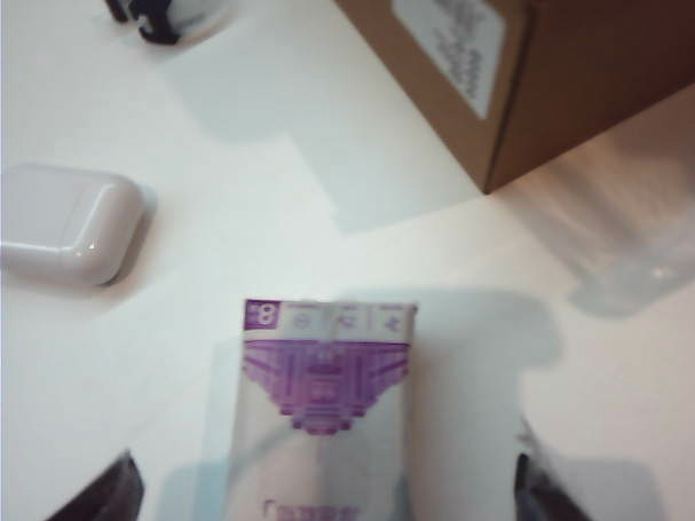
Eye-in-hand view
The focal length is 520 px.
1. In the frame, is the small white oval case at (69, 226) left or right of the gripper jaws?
left
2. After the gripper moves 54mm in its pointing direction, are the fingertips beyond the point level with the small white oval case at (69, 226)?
no
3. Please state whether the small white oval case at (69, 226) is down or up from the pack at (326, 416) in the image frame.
up
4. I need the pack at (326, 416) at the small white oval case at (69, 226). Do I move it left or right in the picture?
left
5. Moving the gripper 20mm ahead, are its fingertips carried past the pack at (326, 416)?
no
